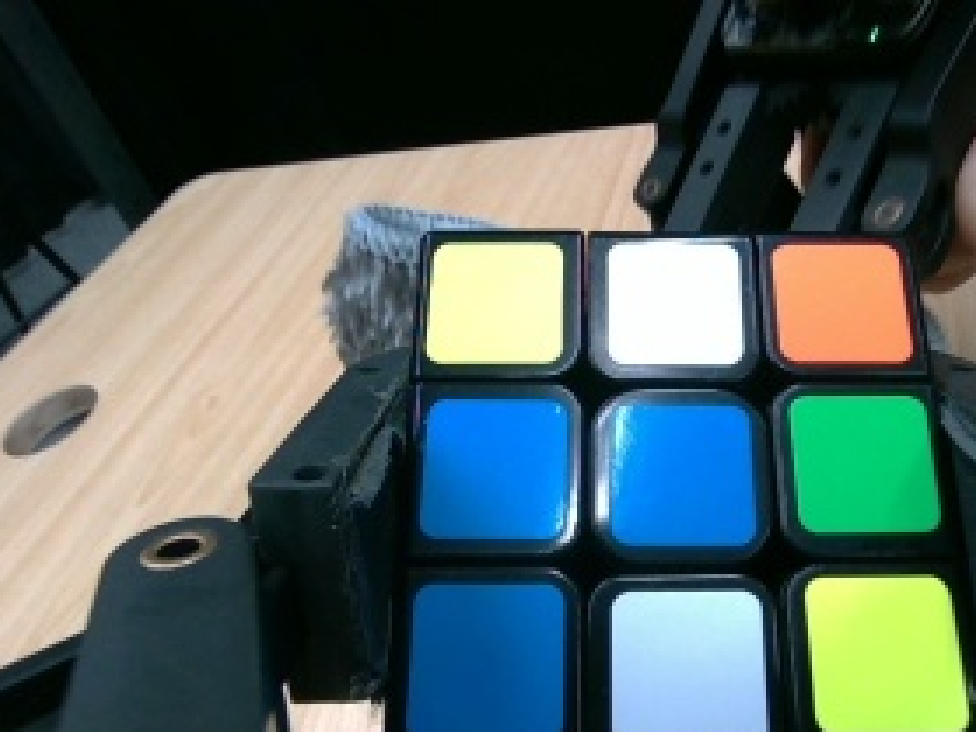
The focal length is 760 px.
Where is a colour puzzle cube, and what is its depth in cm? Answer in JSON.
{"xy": [683, 600], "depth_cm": 7.9}
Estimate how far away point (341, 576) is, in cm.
7.1
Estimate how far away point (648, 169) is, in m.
0.183
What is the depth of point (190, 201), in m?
0.537
